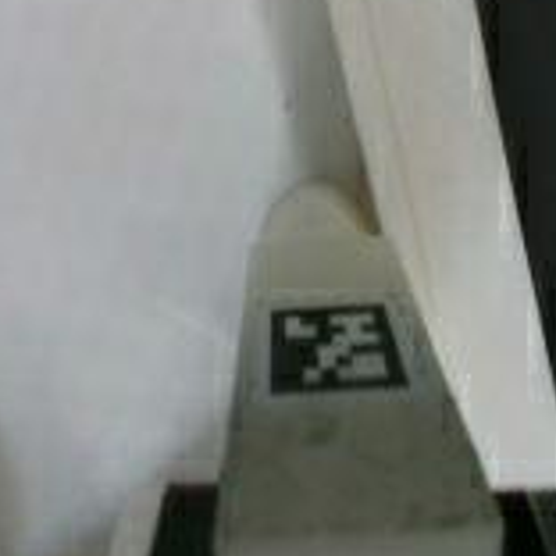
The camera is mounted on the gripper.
Input: Tell me the distance from the viewpoint to the spot at (212, 87). [centimeters] Roughly is fine. Answer in JSON.
Output: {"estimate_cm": 14}
Input: Tell me the distance from the viewpoint to the spot at (376, 23). [centimeters] Roughly is fine. Answer in JSON.
Output: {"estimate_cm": 11}
Input: Tell me the distance from the viewpoint to the spot at (30, 518). [centimeters] Roughly is fine. Answer in JSON.
Output: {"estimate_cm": 16}
